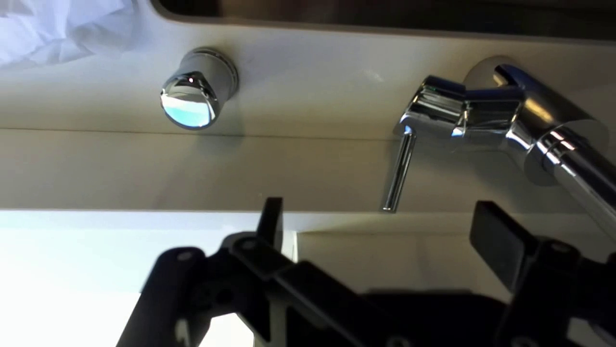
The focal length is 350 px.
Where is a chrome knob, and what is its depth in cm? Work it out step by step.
Location: (199, 87)
Opposite edges: (175, 72), (222, 106)
Size in the image = √((222 − 175)² + (106 − 72)²) = 58 px
Actual size ≈ 3.8 cm
Distance from the camera = focal length × actual size / size in the image = 350 × 3.8 / 58 = 22.9 cm
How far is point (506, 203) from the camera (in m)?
0.281
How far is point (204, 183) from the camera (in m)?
0.274
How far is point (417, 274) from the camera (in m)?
0.250
